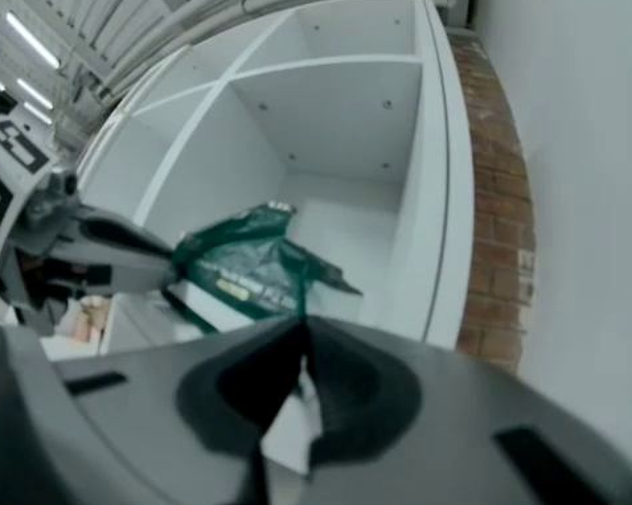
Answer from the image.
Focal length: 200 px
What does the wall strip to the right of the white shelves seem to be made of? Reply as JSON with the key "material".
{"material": "brick"}
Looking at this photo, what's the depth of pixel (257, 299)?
About 14.1 centimetres
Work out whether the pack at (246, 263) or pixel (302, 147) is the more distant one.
Pixel (302, 147)
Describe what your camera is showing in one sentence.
Two grippers are in view near a white shelving unit with open compartments, with a crinkled green bag between them and a strip of brick to the right.
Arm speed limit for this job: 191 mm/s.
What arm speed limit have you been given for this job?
The arm speed limit is 191 mm/s.
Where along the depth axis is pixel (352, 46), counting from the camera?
About 31.3 centimetres
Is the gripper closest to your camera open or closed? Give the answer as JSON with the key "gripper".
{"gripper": "closed"}
